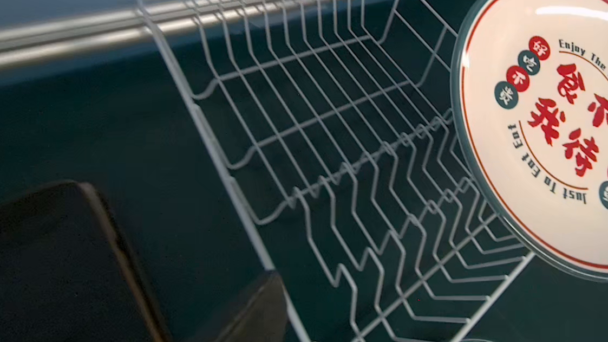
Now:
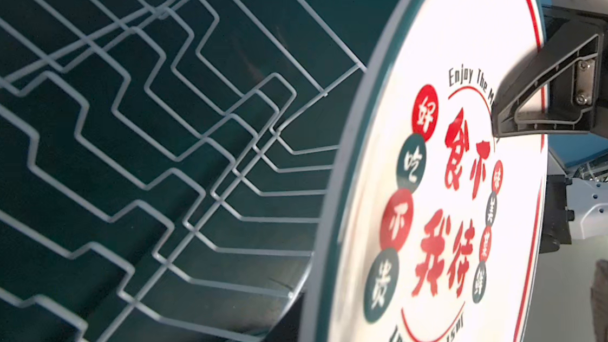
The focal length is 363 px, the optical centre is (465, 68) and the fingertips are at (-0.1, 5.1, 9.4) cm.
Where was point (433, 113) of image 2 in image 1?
[546, 51]
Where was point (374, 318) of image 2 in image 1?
[500, 104]
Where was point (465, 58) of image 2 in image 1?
[573, 39]
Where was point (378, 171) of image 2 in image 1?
[503, 48]
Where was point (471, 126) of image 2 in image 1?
[586, 79]
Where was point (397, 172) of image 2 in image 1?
[518, 59]
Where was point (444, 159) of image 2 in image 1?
[556, 78]
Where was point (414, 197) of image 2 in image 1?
[531, 78]
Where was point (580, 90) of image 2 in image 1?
out of view
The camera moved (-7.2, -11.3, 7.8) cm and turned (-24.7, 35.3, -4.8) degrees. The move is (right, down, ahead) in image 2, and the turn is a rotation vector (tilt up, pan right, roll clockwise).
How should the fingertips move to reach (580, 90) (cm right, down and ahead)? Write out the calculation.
Match in image 1: out of view, so can't triangulate
Depth by eye ≈ 21.4 cm
Right of the camera = (x − centre x) × depth ÷ focal length = (580 − 465) × 21.4 ÷ 363 = 6.8 cm
Down from the camera = (y − centre y) × depth ÷ focal length = (90 − 68) × 21.4 ÷ 363 = 1.3 cm
Offset = (right, down, depth) − fingertips = (6.8, 1.3, 21.4) − (-0.1, 5.1, 9.4) = (6.9, -3.8, 12.0) cm
If I closed now, would that point be between the fingertips? no
